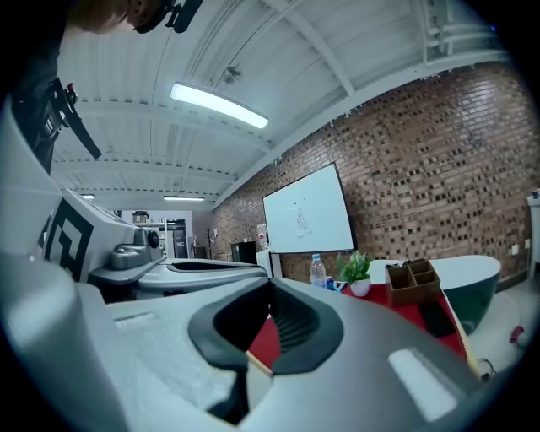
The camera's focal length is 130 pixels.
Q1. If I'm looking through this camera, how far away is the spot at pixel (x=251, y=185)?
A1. Roughly 289 cm

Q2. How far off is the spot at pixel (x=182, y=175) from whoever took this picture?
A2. Roughly 262 cm

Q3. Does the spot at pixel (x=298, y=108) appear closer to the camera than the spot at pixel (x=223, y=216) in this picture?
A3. Yep

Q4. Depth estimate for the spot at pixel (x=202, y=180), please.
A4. Roughly 339 cm

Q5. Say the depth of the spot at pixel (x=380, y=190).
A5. Roughly 110 cm

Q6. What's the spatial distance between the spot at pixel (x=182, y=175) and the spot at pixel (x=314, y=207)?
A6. Roughly 298 cm

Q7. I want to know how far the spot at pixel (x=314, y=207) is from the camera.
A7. Roughly 139 cm

